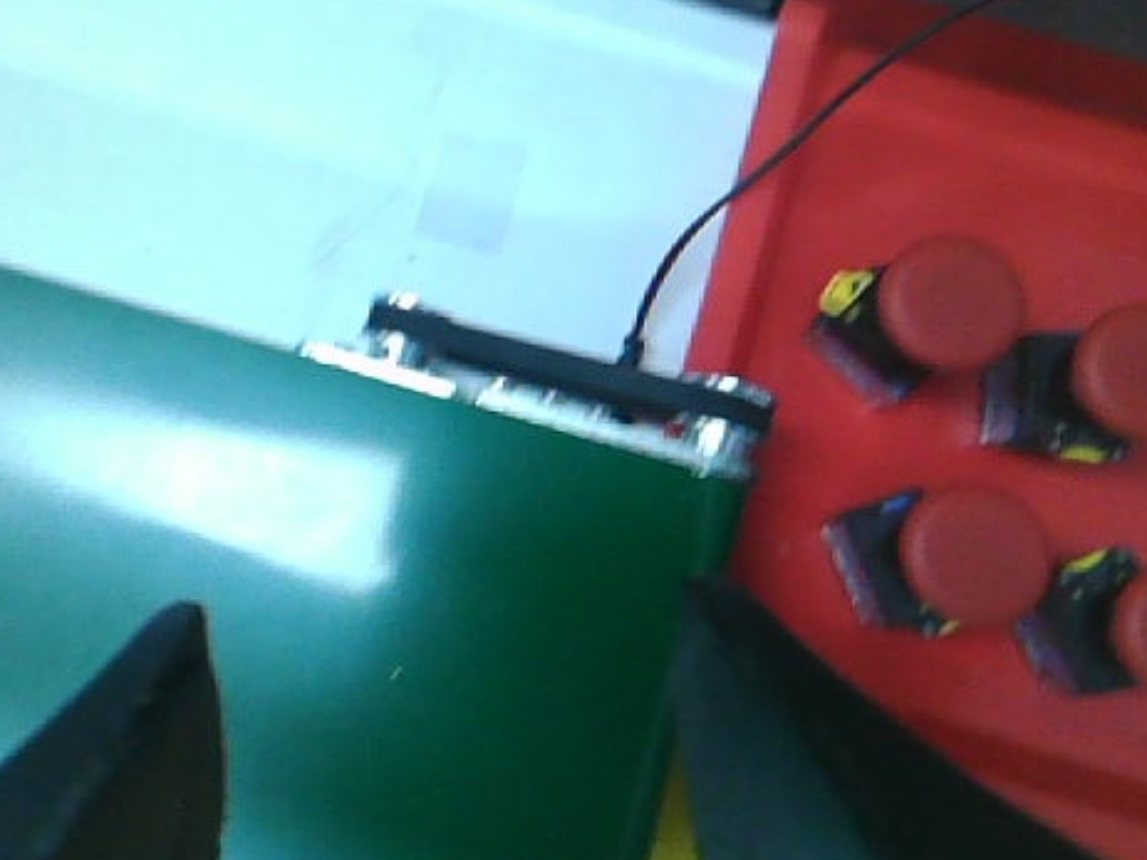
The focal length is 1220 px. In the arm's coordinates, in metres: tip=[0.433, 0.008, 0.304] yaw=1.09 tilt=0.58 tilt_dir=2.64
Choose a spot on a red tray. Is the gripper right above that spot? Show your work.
Red tray: pixel (1046, 147)
Going straight down, the gripper lands at: (455, 652)
Gap right in the image ≈ 0.202 m
Gap up in the image ≈ 0.158 m
Image right, in the arm's axes = (cos(yaw), sin(yaw)) = (cos(1.09), sin(1.09)) = (0.462, 0.887)
Image up, in the arm's axes = (-sin(yaw), cos(yaw)) = (-0.887, 0.462)
Move = gap right × image right + gap up × image up = 0.202 × (0.462, 0.887) + 0.158 × (-0.887, 0.462) = (-0.047, 0.252) m
New position = tip + move = (0.433, 0.008) + (-0.047, 0.252) = (0.386, 0.260) m
Length of the move = √((-0.047)² + 0.252²) = 0.256 m
Lined up (within 0.02 m)? 0.256 ≥ 0.02, so no
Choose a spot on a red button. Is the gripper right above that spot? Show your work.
Red button: pixel (974, 548)
Going straight down, the gripper lands at: (455, 652)
Gap right in the image ≈ 0.135 m
Gap up in the image ≈ 0.023 m
Image right, in the arm's axes = (cos(yaw), sin(yaw)) = (cos(1.09), sin(1.09)) = (0.462, 0.887)
Image up, in the arm's axes = (-sin(yaw), cos(yaw)) = (-0.887, 0.462)
Move = gap right × image right + gap up × image up = 0.135 × (0.462, 0.887) + 0.023 × (-0.887, 0.462) = (0.042, 0.130) m
New position = tip + move = (0.433, 0.008) + (0.042, 0.130) = (0.475, 0.138) m
Length of the move = √(0.042² + 0.130²) = 0.137 m
Lined up (within 0.02 m)? 0.137 ≥ 0.02, so no
